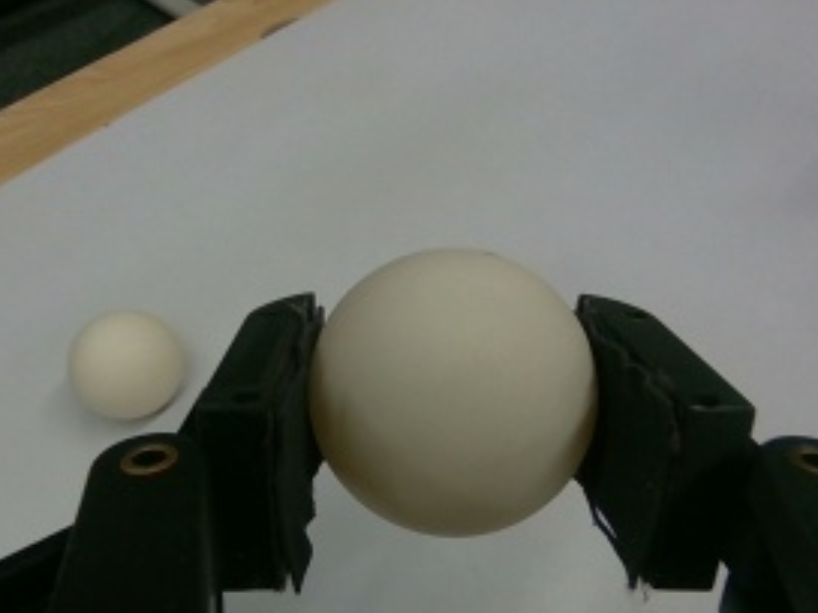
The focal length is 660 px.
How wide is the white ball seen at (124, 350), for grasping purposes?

roughly 1.5 in

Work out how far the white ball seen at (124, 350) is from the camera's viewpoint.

roughly 8.8 in

